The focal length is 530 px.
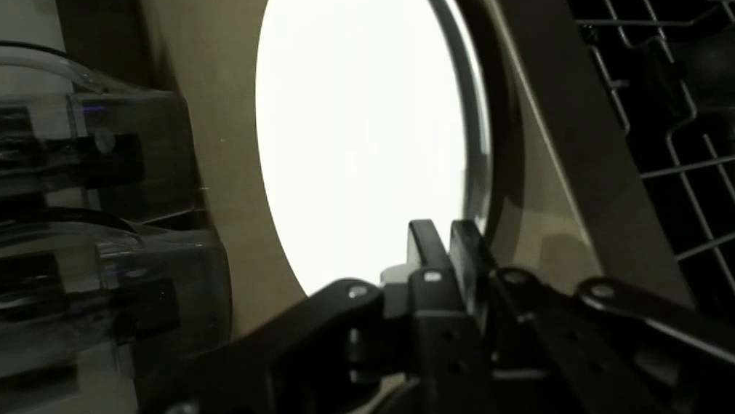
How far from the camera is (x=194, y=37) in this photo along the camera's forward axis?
21.54 inches

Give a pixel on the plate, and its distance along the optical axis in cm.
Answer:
(363, 111), 24.4 cm

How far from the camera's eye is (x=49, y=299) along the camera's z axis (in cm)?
51.6

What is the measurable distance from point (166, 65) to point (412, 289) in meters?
0.649

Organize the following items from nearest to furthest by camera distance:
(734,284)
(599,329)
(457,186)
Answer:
(599,329) → (457,186) → (734,284)

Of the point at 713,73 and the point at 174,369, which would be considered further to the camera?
the point at 174,369

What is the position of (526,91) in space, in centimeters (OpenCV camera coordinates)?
(5.6, -4.1, 19.1)

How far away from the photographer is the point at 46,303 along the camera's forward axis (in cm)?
51.5

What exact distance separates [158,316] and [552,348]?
1.786 ft

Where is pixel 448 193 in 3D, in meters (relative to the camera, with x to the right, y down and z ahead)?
(0.030, -0.005, 0.198)

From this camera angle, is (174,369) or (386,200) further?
(174,369)

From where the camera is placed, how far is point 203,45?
0.525 meters

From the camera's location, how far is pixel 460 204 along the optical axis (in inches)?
7.49

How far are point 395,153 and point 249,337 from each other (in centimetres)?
13.9

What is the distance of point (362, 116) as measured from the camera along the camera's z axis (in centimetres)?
24.6

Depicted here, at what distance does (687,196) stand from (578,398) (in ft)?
1.123

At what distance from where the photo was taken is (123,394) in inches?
26.07

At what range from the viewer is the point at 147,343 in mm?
572
